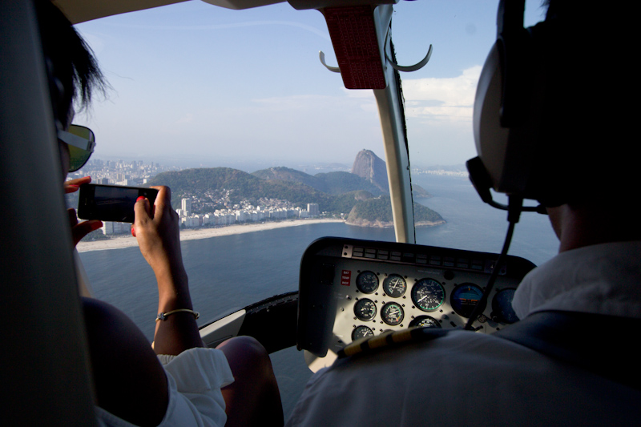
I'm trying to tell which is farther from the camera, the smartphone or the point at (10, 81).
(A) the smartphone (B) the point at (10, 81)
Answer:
(A)
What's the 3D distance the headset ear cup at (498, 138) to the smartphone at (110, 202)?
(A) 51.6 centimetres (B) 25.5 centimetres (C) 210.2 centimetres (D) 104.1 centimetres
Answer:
(A)
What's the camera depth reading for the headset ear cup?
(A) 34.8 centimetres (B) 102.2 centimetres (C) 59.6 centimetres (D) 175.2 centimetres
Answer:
(A)
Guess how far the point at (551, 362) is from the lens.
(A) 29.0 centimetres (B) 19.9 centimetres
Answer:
(A)
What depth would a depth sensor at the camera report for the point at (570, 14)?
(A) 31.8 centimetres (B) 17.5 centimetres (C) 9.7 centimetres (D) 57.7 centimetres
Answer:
(A)
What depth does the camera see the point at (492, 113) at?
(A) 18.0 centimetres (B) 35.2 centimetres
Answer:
(B)
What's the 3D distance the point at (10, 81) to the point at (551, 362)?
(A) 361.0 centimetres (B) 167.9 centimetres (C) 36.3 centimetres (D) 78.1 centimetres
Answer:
(C)
